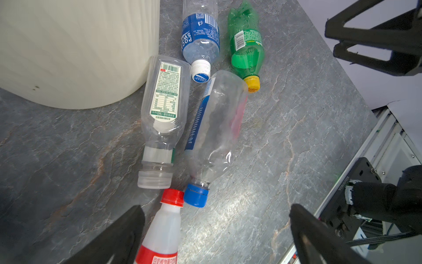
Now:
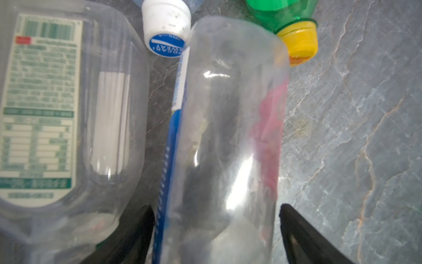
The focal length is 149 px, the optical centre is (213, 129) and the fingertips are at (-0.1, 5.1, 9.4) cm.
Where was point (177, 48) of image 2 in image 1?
[204, 79]
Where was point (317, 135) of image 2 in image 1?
[264, 127]
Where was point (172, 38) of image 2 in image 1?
[204, 75]
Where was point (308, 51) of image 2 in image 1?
[255, 86]
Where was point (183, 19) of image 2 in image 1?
[209, 69]
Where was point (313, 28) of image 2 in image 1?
[258, 78]
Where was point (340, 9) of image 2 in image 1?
[274, 72]
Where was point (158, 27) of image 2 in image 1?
[201, 71]
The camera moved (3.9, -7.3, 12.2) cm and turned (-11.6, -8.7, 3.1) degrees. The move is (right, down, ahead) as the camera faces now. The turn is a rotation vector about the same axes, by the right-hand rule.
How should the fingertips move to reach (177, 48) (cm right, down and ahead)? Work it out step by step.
Same point in image 1: (204, 79)
Lens distortion: small
Without the rotation = (204, 79) rotated by (11.6, 8.7, -3.1) degrees = (223, 42)
Disparity in x = 223 - 177 = 46 px
Pixels from centre = 223 - 213 = 10 px
Depth = (focal length * move right - pixels from centre * move ahead) / disparity = (149 * 3.9 - 10 * 12.2) / 46 = (581.1 - 122) / 46 = 459.1 / 46 = 10.0 cm
Right of the camera ~ -2.4 cm
Down from the camera ~ -5.1 cm
From the fingertips = (right, down, depth) - fingertips = (-2.4, -5.1, 10.0) - (-0.1, 5.1, 9.4) = (-2.3, -10.2, 0.6) cm
Between the fingers? no
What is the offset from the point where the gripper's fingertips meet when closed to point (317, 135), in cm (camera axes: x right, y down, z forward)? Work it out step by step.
Same point in image 1: (264, 127)
Lens distortion: small
Without the rotation = (264, 127) rotated by (11.6, 8.7, -3.1) degrees = (292, 91)
Disparity in y = 91 - 135 = -44 px
Pixels from centre = 91 - 129 = -38 px
Depth = (focal length * move down - pixels from centre * move ahead) / disparity = (149 * (-7.3) - (-38) * 12.2) / (-44) = (-1087.7 - (-463.6)) / (-44) = -624.1 / (-44) = 14.2 cm
Right of the camera = (x - centre x) * depth / focal length = (317 - 213) * 14.2 / 149 = 9.9 cm
Down from the camera = (y - centre y) * depth / focal length = (135 - 129) * 14.2 / 149 = 0.6 cm
From the fingertips = (right, down, depth) - fingertips = (9.9, 0.6, 14.2) - (-0.1, 5.1, 9.4) = (10.0, -4.5, 4.8) cm
Between the fingers? no
